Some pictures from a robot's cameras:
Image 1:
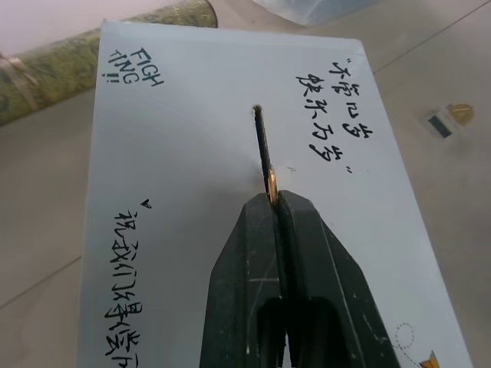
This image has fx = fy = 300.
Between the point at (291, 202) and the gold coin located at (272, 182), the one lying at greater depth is the gold coin located at (272, 182).
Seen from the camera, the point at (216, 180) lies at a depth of 11.1 cm.
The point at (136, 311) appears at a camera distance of 9.0 cm.
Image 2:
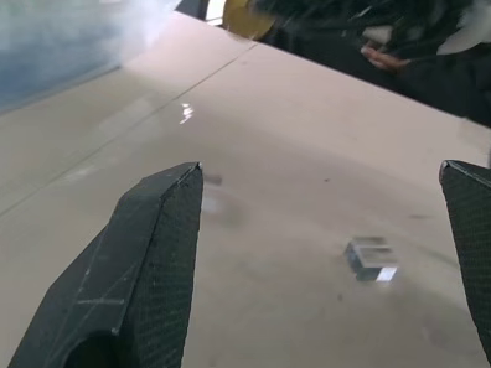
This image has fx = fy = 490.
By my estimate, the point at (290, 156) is 46.3 cm from the camera.
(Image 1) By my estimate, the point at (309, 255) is 6.5 cm from the camera.
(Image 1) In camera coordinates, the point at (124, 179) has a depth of 10.7 cm.
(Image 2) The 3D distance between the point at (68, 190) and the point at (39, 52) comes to 13.8 cm.
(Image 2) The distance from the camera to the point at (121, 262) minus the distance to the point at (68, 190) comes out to -30.1 cm.
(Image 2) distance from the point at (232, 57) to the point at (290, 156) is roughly 24.7 cm
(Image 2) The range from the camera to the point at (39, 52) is 42.3 cm.
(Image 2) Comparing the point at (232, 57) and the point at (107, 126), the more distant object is the point at (232, 57).
